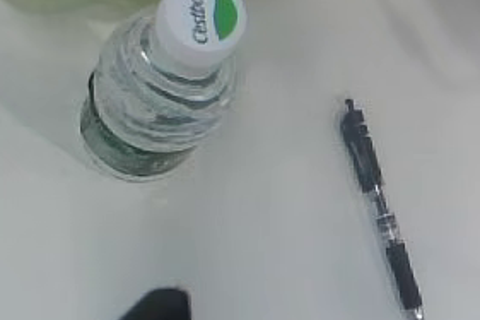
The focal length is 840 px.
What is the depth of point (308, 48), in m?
0.523
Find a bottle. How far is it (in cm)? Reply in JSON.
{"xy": [166, 69], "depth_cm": 32.5}
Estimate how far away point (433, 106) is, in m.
0.547
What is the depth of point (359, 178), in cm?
51.0
